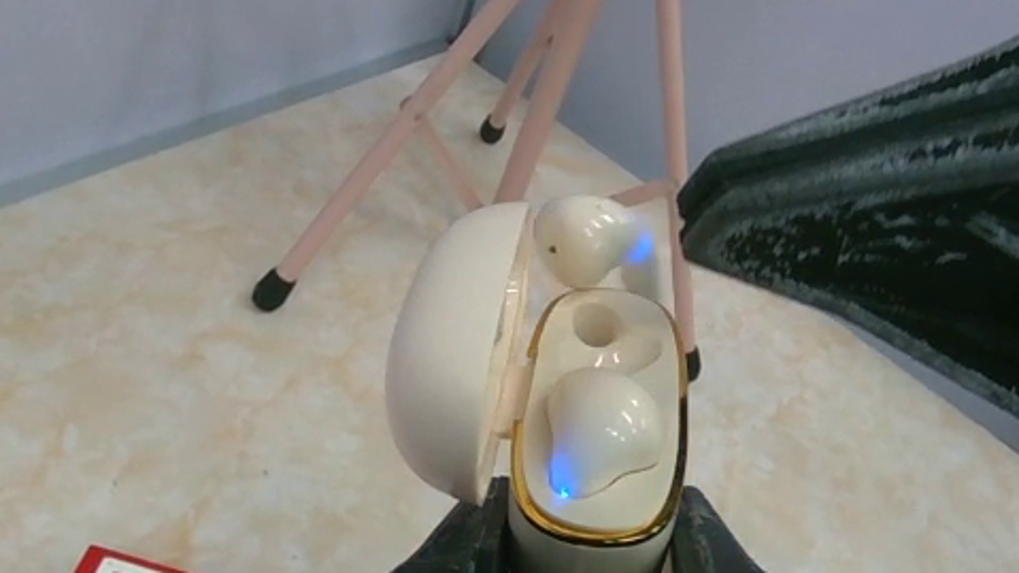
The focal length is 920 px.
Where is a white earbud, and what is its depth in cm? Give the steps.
Location: (598, 405)
Endpoints: (605, 369), (605, 486)
Apparent span = 486 - 369 = 117 px
Real span: about 1.5 cm
Depth = focal length * real span / apparent span = 920 * 1.5 / 117 = 11.8 cm
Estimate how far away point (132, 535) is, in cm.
45.3
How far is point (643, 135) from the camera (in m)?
0.873
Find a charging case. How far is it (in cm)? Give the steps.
Location: (479, 363)
Endpoints: (428, 254), (667, 545)
Apparent span = sqrt((667 - 428)^2 + (545 - 254)^2) = 377 px
Real span: about 5.0 cm
Depth = focal length * real span / apparent span = 920 * 5.0 / 377 = 12.2 cm
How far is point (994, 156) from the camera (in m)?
0.112
